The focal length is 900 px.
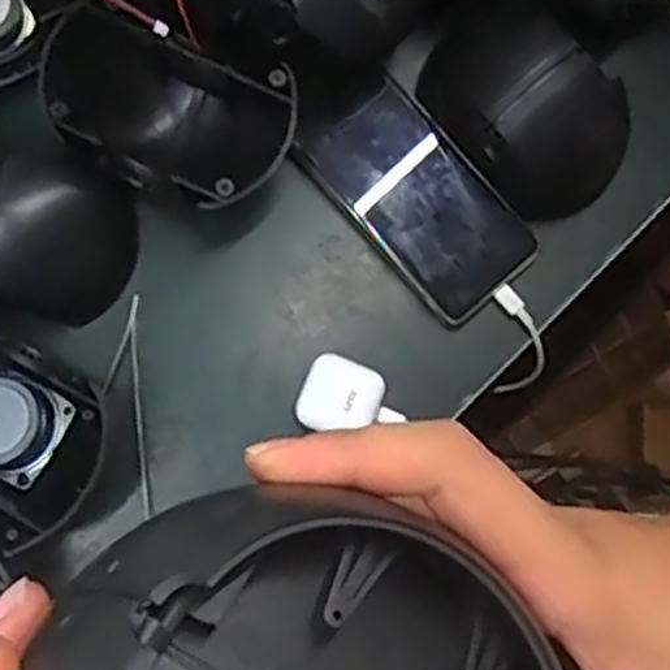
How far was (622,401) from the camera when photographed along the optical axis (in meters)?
1.315

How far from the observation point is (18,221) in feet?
1.527

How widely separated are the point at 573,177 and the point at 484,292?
0.279ft

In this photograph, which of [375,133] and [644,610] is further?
[375,133]

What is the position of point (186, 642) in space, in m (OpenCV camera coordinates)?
(-0.031, 0.064, 0.190)

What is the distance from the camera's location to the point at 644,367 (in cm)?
130.7

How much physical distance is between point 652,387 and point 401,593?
1.195 m

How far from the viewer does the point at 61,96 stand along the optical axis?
1.557 ft

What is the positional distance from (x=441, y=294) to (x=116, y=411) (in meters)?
0.199

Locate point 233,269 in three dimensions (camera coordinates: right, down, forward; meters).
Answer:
(-0.060, -0.038, 0.534)

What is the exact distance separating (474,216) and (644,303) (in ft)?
2.569

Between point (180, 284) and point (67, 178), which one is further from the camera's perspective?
point (180, 284)

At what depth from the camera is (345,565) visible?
207 mm

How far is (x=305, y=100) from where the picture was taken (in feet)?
1.713

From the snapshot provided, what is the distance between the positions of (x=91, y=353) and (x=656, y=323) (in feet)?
3.113

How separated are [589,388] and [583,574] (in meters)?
1.108

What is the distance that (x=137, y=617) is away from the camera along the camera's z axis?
175 millimetres

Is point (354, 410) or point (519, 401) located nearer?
point (354, 410)

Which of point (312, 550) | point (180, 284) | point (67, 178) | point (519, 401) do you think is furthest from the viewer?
point (519, 401)

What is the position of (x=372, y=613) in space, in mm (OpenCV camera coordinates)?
(9, 65, 212)

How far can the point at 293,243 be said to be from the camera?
1.761ft

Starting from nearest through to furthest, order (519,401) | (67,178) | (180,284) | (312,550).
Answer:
(312,550) → (67,178) → (180,284) → (519,401)

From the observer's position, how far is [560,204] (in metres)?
0.538
